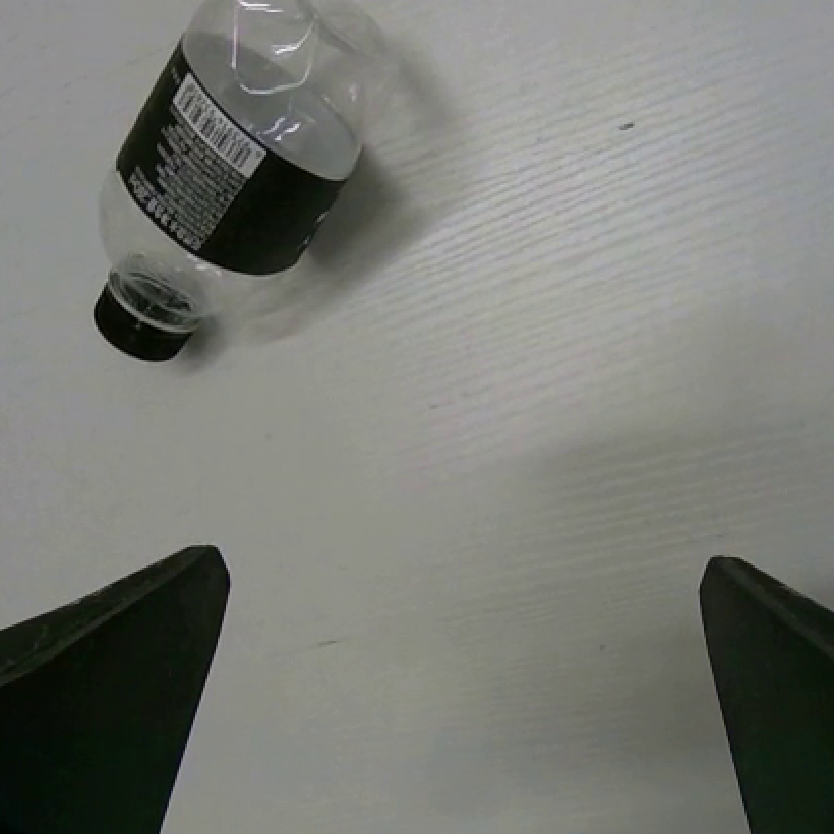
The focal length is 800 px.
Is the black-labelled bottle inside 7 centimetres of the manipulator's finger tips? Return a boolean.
False
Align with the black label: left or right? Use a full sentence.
To reach the black label, the hand has to go left.
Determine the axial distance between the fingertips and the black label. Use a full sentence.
Projected onto the approach axis, the distance from the fingertips to the black label comes to 12.7 centimetres.
